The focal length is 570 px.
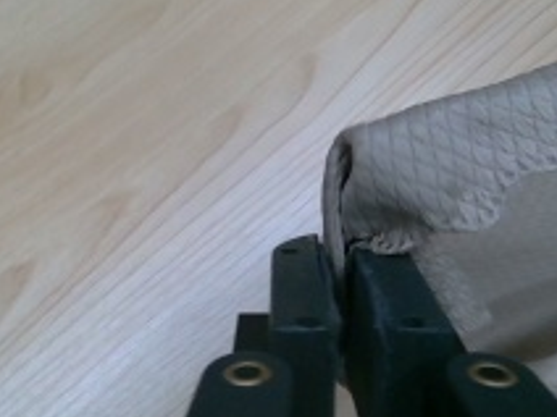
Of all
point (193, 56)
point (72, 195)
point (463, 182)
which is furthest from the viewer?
point (193, 56)

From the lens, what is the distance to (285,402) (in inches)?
2.52

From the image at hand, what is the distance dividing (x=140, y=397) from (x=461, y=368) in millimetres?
109

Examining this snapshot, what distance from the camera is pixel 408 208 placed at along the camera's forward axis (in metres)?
0.101

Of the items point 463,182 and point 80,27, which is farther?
point 80,27

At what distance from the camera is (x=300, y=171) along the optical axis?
7.26 inches

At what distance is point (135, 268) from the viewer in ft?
0.562

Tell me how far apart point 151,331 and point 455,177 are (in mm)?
101

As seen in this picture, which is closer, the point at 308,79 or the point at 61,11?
the point at 308,79

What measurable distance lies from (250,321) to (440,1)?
0.167 m

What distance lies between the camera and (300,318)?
79 mm

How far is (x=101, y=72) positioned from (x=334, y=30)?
0.085 meters

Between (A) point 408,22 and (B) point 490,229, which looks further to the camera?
(A) point 408,22

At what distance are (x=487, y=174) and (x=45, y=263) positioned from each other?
0.133 m

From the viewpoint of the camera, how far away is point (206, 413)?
0.063 metres

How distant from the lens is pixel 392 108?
0.194m

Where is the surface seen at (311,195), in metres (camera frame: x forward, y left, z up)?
(0.180, -0.010, 0.004)

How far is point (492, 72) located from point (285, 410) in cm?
16.9

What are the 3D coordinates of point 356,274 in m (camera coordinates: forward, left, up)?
(0.096, -0.013, -0.011)

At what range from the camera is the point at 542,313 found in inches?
4.76

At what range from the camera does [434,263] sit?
10.3 centimetres

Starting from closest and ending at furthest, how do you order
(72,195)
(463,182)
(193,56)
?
(463,182) → (72,195) → (193,56)

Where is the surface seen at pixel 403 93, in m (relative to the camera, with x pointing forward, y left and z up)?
(0.197, -0.042, 0.039)
